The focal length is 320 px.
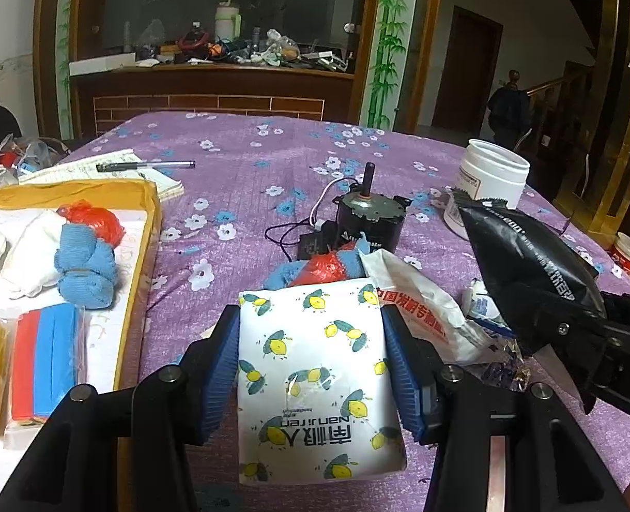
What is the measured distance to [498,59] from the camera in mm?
3528

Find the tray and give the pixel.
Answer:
(140,222)

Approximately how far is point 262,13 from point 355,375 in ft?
4.481

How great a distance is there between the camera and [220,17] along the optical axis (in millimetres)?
1005

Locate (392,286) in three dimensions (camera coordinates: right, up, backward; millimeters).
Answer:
(52, -21, -210)

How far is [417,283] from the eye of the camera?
7.33 inches

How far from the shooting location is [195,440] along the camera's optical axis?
0.216 feet

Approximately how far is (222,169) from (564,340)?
414mm

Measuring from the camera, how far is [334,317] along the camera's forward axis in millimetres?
110

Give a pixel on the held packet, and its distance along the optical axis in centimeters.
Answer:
(316, 377), 9.8 centimeters

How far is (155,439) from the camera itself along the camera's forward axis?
0.177 ft

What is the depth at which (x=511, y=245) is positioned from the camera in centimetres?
12.8

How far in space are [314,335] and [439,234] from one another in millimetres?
288

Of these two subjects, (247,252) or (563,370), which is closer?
(563,370)

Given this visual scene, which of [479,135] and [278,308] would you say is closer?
[278,308]

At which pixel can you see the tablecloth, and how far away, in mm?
(275,160), 454 mm

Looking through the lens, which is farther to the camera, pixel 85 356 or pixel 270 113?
pixel 270 113

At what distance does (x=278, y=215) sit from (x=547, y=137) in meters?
3.564

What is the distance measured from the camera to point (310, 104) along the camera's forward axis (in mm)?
1101

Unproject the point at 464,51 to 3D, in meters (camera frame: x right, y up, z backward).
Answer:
(2.232, 2.942, -3.595)
